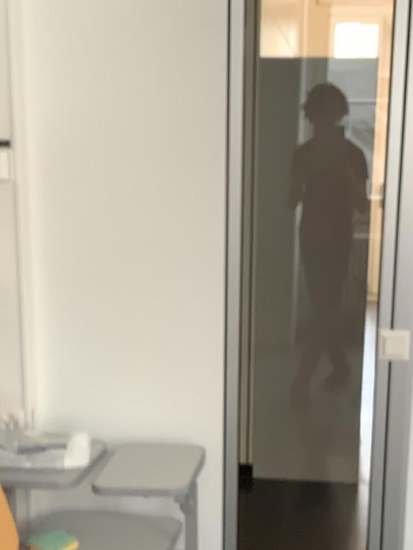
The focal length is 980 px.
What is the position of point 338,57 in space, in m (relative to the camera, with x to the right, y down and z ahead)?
(0.55, -0.91, 4.18)

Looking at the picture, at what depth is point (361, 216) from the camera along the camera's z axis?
13.9 ft

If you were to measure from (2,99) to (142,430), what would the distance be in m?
1.01

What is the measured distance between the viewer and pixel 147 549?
2.63 m

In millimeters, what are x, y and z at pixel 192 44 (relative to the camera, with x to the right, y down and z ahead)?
(-35, -612, 2674)

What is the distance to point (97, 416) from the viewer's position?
2.88 m

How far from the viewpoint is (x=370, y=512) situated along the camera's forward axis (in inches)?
111

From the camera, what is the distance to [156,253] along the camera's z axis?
110 inches

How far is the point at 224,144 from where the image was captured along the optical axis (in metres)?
2.69

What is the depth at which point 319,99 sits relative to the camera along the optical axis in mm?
4221

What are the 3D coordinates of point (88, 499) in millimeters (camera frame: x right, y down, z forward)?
(-318, 602, 2608)

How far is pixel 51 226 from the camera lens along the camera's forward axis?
2812 millimetres

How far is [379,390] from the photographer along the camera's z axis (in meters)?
2.75
